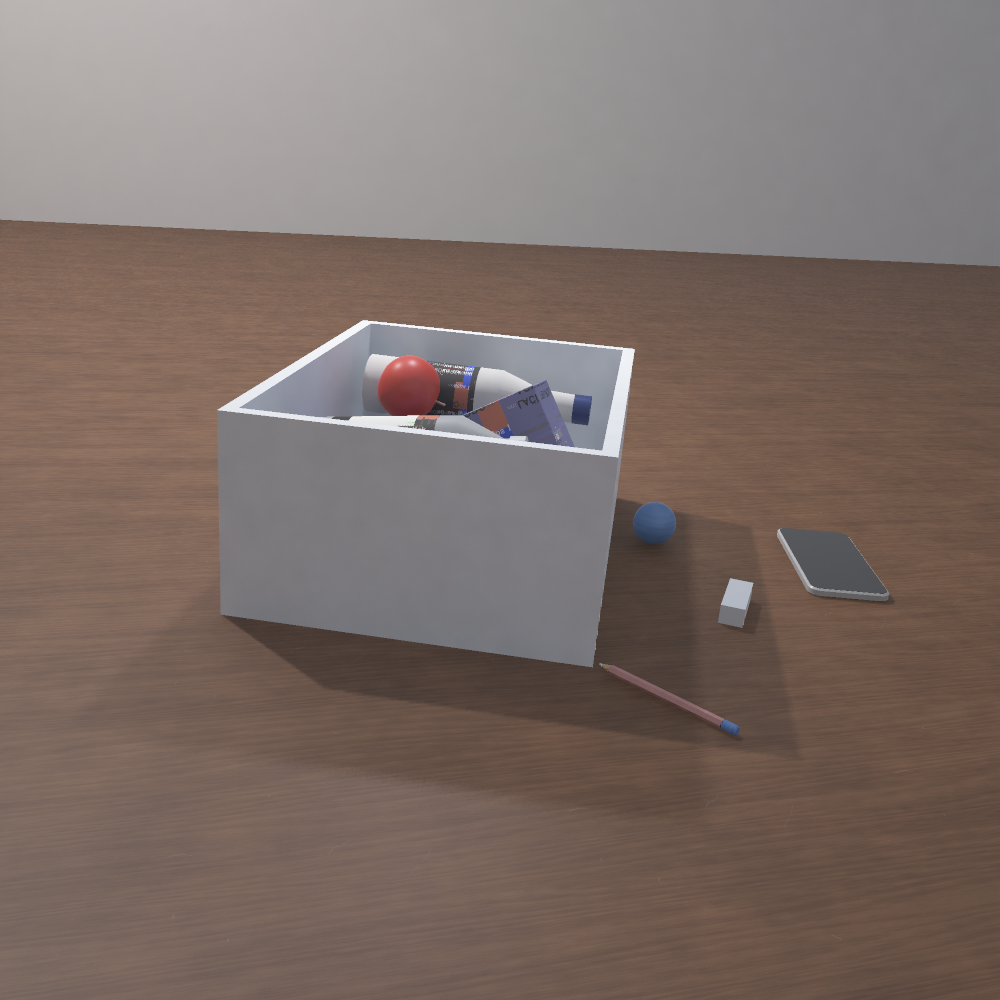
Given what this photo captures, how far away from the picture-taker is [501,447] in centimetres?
75.3

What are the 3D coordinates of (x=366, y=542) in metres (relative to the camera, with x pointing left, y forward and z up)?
(0.102, 0.795, -0.032)

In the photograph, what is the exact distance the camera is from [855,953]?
53.8 centimetres

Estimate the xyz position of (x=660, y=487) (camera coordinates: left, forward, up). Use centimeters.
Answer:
(-18.8, 121.9, 1.5)

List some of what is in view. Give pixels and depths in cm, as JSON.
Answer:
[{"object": "pencil", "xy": [672, 699], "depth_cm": 75.4}, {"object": "block", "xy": [735, 603], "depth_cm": 89.0}]

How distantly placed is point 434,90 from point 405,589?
2820 millimetres

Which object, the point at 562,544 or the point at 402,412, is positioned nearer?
the point at 562,544

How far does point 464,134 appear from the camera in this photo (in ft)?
10.971

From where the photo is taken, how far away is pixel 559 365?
3.680 feet

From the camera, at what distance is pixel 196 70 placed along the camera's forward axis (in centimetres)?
307.0

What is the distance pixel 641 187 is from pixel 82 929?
338.4 cm

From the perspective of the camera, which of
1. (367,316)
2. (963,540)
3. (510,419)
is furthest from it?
(367,316)

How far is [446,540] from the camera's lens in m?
0.784

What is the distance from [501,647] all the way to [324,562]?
0.499ft

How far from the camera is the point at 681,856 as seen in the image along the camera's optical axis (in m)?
0.599

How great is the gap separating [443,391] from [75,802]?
22.08 inches

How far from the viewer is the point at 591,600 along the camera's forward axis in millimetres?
783

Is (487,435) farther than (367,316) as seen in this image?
No
